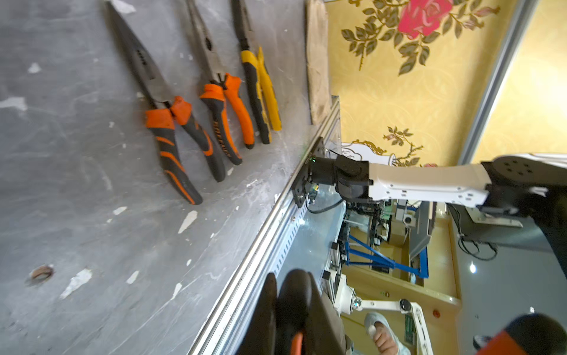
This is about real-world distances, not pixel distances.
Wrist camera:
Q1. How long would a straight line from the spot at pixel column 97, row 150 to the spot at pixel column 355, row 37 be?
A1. roughly 64.3cm

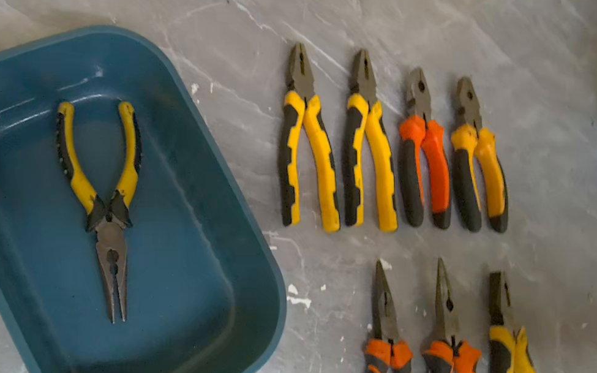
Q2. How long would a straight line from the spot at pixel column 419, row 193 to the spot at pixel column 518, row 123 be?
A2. roughly 20.9cm

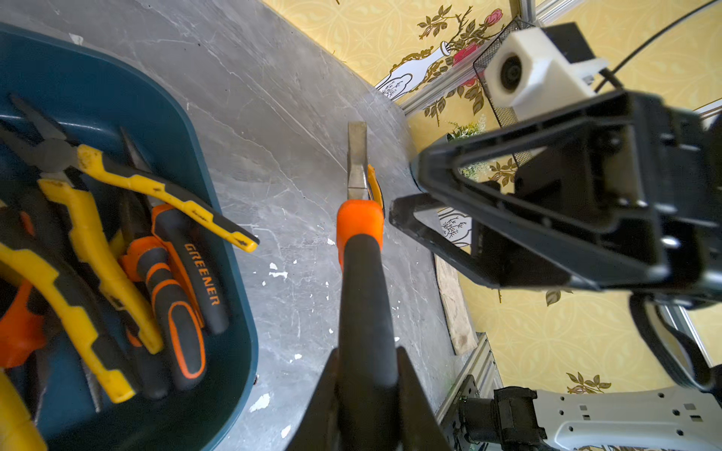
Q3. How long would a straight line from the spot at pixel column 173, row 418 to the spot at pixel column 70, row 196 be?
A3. roughly 15.1cm

